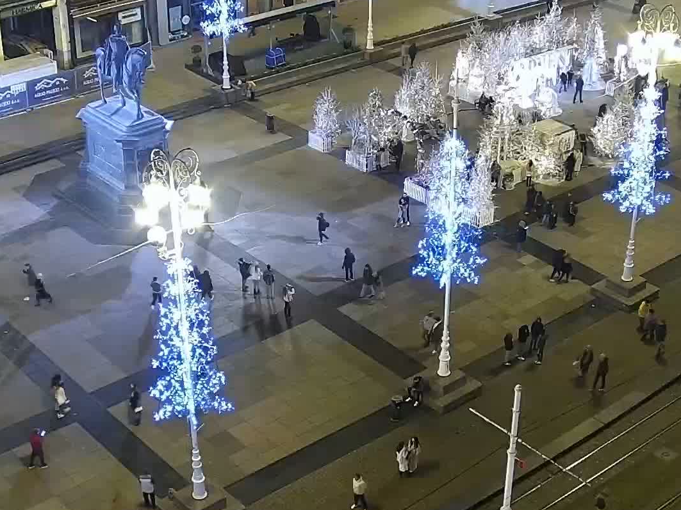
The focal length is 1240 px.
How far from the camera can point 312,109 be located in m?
55.2

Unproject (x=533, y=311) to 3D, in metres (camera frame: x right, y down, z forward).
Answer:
(6.25, 1.85, 40.01)

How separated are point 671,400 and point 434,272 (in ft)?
30.8

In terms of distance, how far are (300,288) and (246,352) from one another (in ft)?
13.7

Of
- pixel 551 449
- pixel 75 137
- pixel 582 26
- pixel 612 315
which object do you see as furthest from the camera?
pixel 582 26

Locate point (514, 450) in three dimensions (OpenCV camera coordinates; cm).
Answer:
(381, 429, 2704)

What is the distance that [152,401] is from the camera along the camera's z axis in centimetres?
3553

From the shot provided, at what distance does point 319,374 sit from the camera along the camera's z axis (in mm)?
36829

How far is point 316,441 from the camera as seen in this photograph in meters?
34.1

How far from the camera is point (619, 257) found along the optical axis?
43105 mm

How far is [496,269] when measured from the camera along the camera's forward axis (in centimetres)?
4240

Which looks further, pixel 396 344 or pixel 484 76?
pixel 484 76

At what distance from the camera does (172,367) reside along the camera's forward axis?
3652 cm

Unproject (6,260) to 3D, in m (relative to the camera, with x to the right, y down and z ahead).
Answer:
(-11.46, 0.20, 42.71)

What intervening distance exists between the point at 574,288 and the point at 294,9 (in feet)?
91.2

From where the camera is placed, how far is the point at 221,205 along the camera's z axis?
46609 mm

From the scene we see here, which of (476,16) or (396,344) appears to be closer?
(396,344)

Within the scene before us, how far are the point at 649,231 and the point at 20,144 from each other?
25477 mm

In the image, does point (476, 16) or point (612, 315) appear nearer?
point (612, 315)

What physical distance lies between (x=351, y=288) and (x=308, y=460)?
8.99 m

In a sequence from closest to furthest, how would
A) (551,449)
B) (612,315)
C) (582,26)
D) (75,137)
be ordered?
(551,449) < (612,315) < (75,137) < (582,26)

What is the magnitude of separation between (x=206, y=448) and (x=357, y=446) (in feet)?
13.6

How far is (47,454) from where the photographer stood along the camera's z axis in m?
33.5
